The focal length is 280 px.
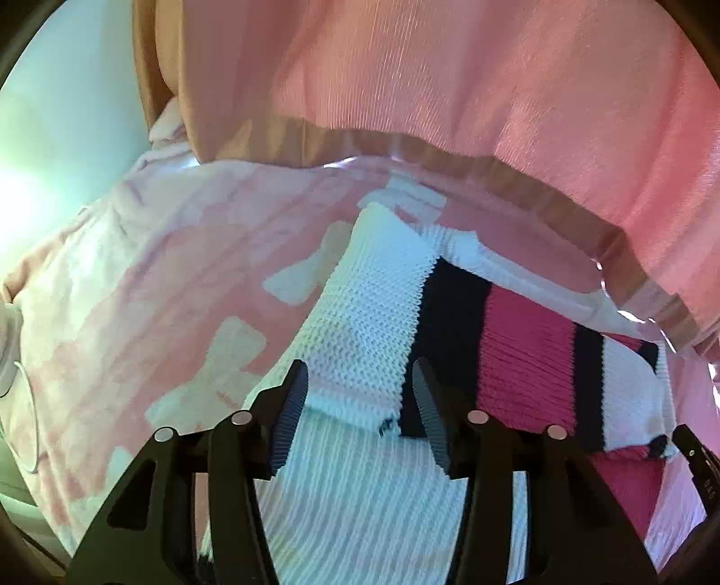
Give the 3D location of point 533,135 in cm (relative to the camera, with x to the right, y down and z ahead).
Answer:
(20.1, -18.3, 23.1)

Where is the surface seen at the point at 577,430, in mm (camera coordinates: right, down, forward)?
(191, 118, 163)

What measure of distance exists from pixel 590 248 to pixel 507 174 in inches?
7.06

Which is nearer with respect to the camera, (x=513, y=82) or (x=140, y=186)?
(x=513, y=82)

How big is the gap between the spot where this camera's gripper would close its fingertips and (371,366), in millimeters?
56

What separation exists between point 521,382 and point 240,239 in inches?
11.49

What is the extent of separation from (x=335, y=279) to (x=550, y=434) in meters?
0.179

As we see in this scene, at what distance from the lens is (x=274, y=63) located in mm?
229

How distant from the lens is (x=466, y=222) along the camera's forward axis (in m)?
0.318

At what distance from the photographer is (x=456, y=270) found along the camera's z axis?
24.4cm

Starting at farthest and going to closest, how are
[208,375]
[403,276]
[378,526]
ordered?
[403,276]
[208,375]
[378,526]

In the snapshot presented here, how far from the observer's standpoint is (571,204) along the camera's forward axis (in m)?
0.274

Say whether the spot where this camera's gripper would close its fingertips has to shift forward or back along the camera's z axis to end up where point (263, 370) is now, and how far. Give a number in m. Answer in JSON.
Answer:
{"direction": "forward", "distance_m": 0.057}

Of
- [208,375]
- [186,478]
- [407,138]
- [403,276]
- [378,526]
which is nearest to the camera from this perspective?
[186,478]

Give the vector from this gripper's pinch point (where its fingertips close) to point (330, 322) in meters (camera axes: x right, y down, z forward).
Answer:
(-0.018, -0.016, 0.058)

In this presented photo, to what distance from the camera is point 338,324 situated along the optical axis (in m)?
0.189

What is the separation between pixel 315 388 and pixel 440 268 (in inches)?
6.03

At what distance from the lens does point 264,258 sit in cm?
25.0

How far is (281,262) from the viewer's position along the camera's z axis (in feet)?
0.819

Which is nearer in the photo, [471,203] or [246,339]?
[246,339]

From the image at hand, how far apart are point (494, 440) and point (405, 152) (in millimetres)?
338

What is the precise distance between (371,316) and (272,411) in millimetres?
128

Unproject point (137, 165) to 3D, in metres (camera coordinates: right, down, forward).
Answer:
(-0.380, -0.222, 0.324)

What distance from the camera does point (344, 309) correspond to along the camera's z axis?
19.7cm

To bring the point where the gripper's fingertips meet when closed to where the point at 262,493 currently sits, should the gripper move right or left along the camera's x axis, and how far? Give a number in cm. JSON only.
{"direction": "left", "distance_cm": 6.0}

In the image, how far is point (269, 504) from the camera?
0.131 metres

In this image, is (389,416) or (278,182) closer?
(389,416)
